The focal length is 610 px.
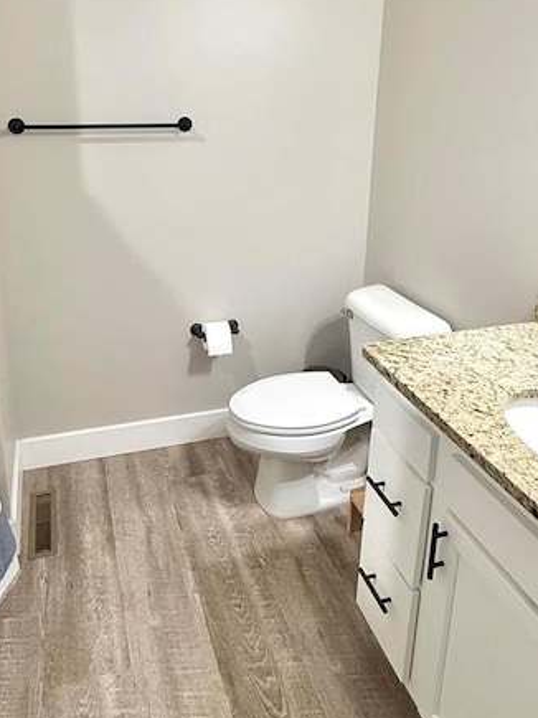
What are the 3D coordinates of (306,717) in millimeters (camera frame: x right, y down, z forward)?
(86, 840, 1690)

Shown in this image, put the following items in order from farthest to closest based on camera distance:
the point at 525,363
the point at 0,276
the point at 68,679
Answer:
the point at 0,276
the point at 68,679
the point at 525,363

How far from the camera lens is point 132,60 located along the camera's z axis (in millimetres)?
1942

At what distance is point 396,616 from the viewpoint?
158 centimetres

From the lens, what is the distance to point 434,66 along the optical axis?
6.33 feet

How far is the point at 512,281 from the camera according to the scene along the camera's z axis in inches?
70.3

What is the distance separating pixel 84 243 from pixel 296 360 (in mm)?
1032

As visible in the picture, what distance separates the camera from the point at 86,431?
98.9 inches

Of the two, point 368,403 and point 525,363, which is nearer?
point 525,363

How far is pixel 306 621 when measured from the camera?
6.32 ft

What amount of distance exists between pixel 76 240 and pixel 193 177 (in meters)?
0.49

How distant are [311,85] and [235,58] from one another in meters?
0.32

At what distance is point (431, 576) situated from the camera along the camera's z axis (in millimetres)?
1410

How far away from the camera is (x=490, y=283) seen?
1872mm

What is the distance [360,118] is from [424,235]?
57 cm

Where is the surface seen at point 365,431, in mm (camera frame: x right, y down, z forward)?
(369, 251, 2468)

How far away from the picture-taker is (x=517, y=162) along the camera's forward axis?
167 cm

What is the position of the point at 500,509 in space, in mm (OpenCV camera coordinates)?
(401, 245, 1149)

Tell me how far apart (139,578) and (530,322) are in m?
1.39

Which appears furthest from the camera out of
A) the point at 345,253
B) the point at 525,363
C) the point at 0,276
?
the point at 345,253

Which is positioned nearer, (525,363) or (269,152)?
(525,363)

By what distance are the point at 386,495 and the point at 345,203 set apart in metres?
1.32

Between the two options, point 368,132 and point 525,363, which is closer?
point 525,363
